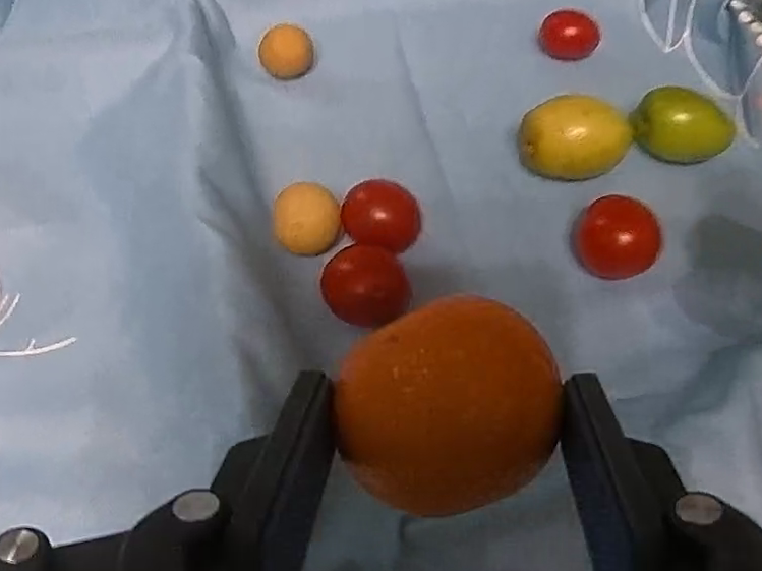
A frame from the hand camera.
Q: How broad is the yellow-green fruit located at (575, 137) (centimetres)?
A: The width across the yellow-green fruit located at (575, 137) works out to 4.7 centimetres.
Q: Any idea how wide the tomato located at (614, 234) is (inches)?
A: The tomato located at (614, 234) measures 1.3 inches across.
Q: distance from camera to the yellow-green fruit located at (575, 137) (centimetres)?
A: The yellow-green fruit located at (575, 137) is at a depth of 23.8 centimetres.
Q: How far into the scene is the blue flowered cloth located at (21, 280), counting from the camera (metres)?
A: The blue flowered cloth located at (21, 280) sits 0.203 metres from the camera.
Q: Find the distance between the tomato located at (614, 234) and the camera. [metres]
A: The distance from the camera to the tomato located at (614, 234) is 0.216 metres.
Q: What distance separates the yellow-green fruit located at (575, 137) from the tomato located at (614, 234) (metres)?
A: As the crow flies, the yellow-green fruit located at (575, 137) to the tomato located at (614, 234) is 0.045 metres.
